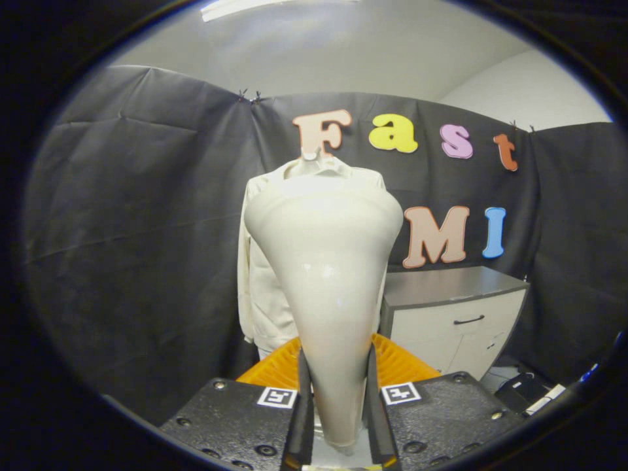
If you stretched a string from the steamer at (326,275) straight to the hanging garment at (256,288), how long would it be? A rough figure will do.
51 cm

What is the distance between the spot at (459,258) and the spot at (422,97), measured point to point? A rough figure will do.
180 cm

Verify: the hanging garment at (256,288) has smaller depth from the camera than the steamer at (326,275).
No

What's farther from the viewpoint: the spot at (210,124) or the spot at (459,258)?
The spot at (459,258)

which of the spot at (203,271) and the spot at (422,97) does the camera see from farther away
The spot at (422,97)

